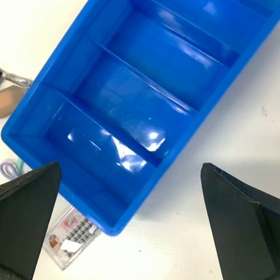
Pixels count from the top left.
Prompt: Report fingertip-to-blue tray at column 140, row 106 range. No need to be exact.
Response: Looks like 22 cm.

